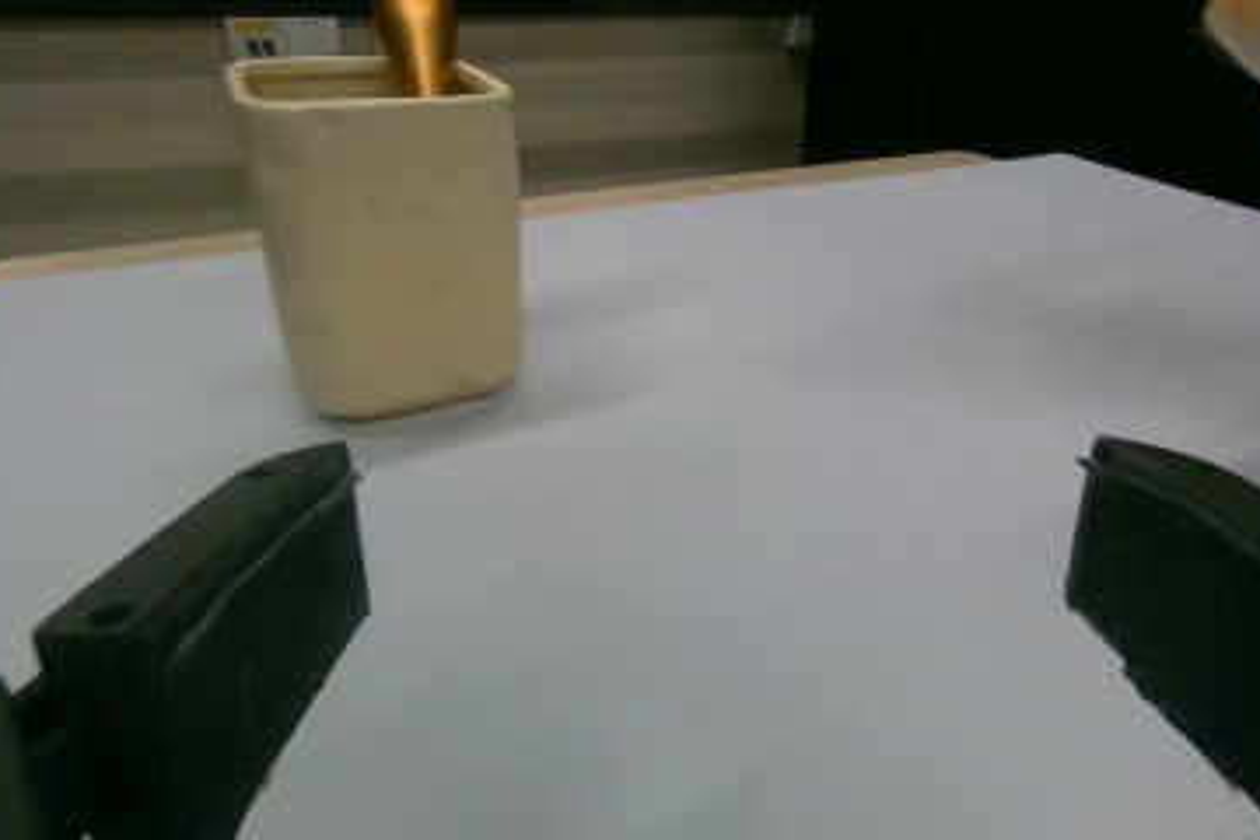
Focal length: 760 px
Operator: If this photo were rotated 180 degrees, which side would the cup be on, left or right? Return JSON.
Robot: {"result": "right"}
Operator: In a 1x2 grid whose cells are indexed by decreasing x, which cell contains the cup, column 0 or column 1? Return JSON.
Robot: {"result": "column 1"}
